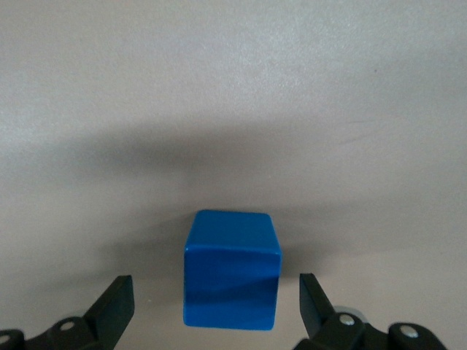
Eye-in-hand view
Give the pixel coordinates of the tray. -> no tray in this image
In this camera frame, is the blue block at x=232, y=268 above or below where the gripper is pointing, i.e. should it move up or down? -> up
